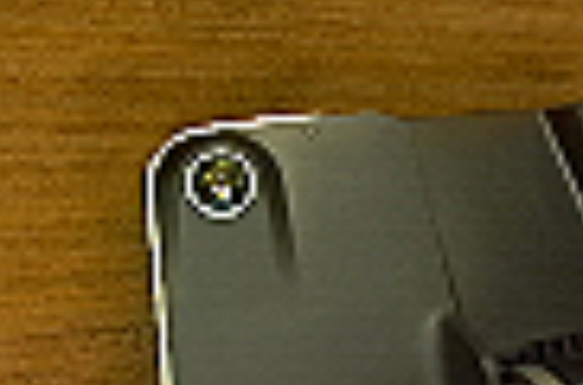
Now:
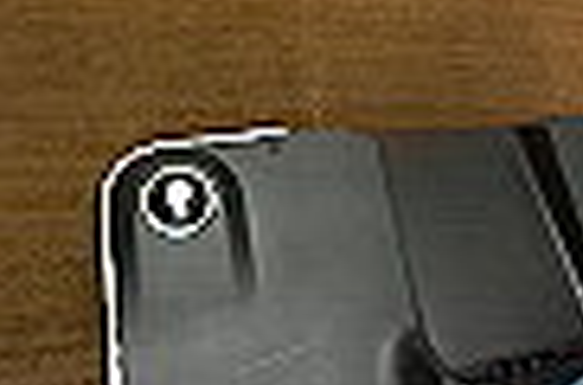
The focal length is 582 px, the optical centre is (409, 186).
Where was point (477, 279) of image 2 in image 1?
[510, 261]
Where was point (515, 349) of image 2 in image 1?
[550, 330]
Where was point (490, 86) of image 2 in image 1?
[517, 70]
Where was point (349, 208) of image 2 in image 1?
[385, 191]
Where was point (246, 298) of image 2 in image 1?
[288, 279]
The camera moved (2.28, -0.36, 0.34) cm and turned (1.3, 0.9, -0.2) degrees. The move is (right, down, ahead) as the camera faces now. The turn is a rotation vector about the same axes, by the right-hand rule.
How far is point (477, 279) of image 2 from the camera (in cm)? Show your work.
Same point in image 1: (510, 261)
Lens distortion: small
Corrected for the turn = (510, 261) rotated by (-1.3, -0.9, 0.2) degrees = (501, 275)
Shift in x = 501 - 477 = 24 px
Pixels from centre = 501 - 409 = 92 px
Depth = (focal length * move right - pixels from centre * move ahead) / shift = (582 * 2.28 - 92 * 0.34) / 24 = (1326.96 - 31.28) / 24 = 1295.68 / 24 = 54.0 cm
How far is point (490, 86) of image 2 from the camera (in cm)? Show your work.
Same point in image 1: (517, 70)
Lens distortion: small
Corrected for the turn = (517, 70) rotated by (-1.3, -0.9, 0.2) degrees = (508, 84)
Shift in x = 508 - 490 = 18 px
Pixels from centre = 508 - 409 = 99 px
Depth = (focal length * move right - pixels from centre * move ahead) / shift = (582 * 2.28 - 99 * 0.34) / 18 = (1326.96 - 33.66) / 18 = 1293.3 / 18 = 71.8 cm
